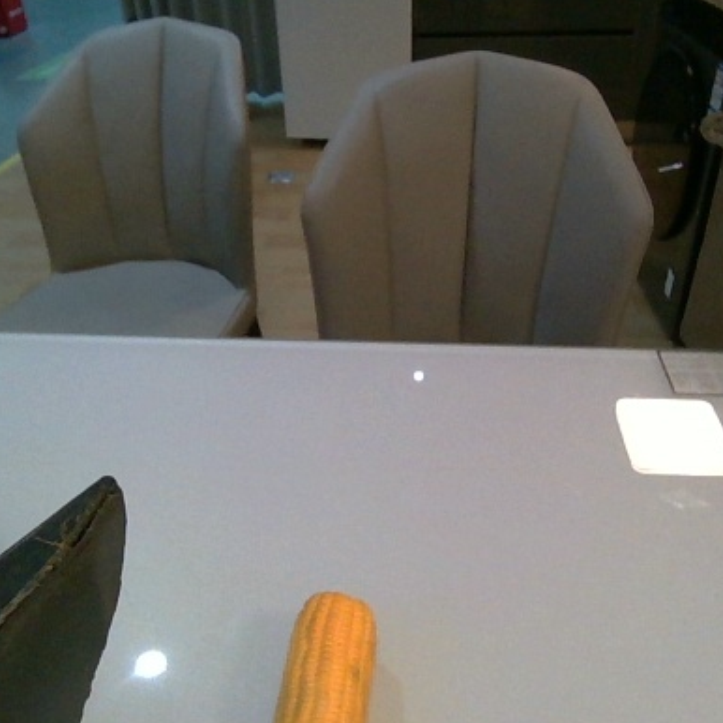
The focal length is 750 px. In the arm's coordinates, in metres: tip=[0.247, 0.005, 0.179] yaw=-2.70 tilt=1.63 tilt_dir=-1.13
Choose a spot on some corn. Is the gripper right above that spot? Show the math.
Corn: pixel (324, 684)
Going straight down, the gripper lands: below the picture
Error right in the picture ≈ -0.040 m
Error up in the picture ≈ 0.193 m
Picture right, in the arm's axes = (cos(yaw), sin(yaw)) = (cos(-2.70), sin(-2.70)) = (-0.904, -0.427)
Picture up, in the arm's axes = (-sin(yaw), cos(yaw)) = (0.427, -0.904)
Move = error right × picture right + error up × picture up = -0.040 × (-0.904, -0.427) + 0.193 × (0.427, -0.904) = (0.119, -0.157) m
Goal = tip + move = (0.247, 0.005) + (0.119, -0.157) = (0.366, -0.152) m
Length of the move = √(0.119² + (-0.157)²) = 0.197 m
Lined up (within 0.02 m)? 0.197 ≥ 0.02, so no
